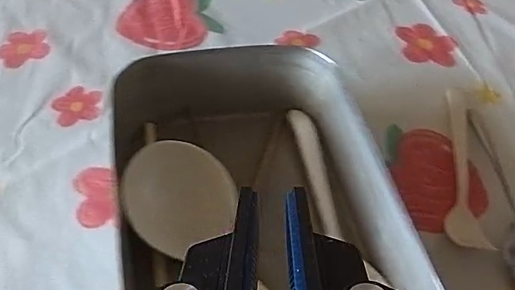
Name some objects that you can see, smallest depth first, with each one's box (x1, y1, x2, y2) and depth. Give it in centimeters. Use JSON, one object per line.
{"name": "white plastic spoon", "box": [444, 88, 496, 250], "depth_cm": 25.3}
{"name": "white plastic spoon", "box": [287, 110, 388, 285], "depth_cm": 27.7}

